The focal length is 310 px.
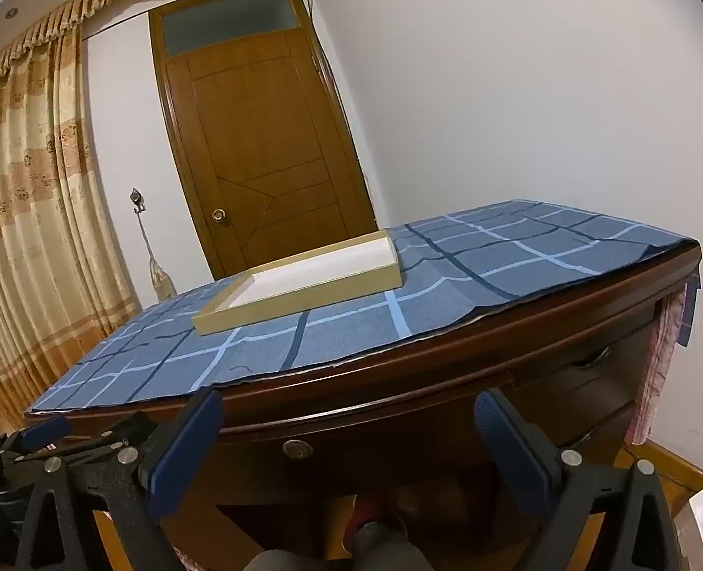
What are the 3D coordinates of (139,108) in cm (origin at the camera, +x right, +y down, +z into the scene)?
(-112.1, -96.9, 117.3)

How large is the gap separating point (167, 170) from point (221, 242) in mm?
501

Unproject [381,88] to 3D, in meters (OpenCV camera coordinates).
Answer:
(0.132, -0.874, 1.173)

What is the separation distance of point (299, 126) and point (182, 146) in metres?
0.640

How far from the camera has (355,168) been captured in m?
1.706

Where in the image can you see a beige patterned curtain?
(7, 237)

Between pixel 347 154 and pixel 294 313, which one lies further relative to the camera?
pixel 347 154

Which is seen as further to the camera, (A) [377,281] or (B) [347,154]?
(B) [347,154]

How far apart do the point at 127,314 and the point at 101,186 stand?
69.8cm

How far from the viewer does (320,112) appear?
5.140 feet

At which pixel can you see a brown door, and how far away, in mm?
[264, 166], 1517 mm

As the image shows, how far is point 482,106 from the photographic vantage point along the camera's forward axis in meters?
0.740

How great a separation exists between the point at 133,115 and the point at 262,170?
83.2cm

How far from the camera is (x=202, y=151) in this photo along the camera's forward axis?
1.373 m

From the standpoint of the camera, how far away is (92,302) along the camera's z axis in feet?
3.805

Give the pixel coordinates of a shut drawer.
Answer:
[344, 438]

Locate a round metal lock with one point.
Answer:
[298,449]

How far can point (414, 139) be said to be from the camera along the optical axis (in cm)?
113.1

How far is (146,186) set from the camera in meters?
1.289

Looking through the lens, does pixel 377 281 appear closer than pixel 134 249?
Yes

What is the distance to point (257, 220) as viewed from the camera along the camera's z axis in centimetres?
155.9
